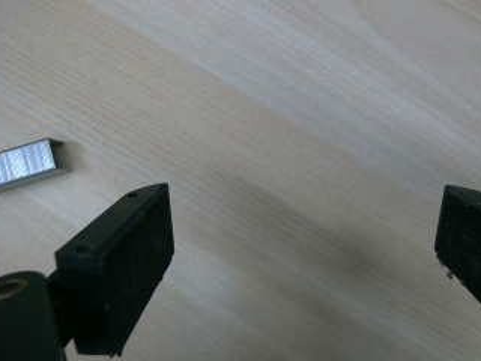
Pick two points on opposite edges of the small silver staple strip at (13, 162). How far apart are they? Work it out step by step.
Physical size: about 1.4 cm
Edges: (9, 149), (20, 185)
Apparent size = sqrt((20 - 9)^2 + (185 - 149)^2) = 38 px
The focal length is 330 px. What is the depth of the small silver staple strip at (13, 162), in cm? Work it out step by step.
Depth = focal length * physical size / apparent size = 330 * 1.4 / 38 = 12.2 cm
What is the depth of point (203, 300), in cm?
12.7
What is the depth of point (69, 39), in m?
0.133
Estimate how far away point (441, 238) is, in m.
0.093
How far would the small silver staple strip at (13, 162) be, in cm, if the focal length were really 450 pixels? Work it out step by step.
Depth = focal length * physical size / apparent size = 450 * 1.4 / 38 = 16.6 cm
